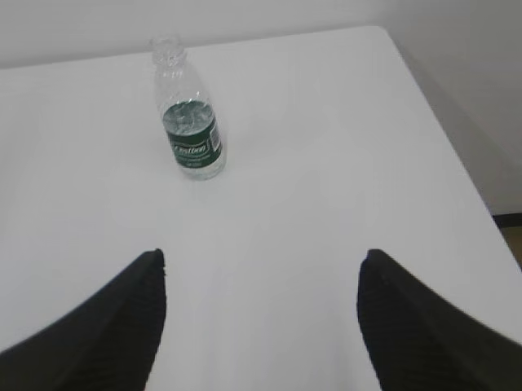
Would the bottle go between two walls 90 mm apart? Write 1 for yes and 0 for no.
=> 1
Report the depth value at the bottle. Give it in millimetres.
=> 414
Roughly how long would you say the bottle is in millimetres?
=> 167
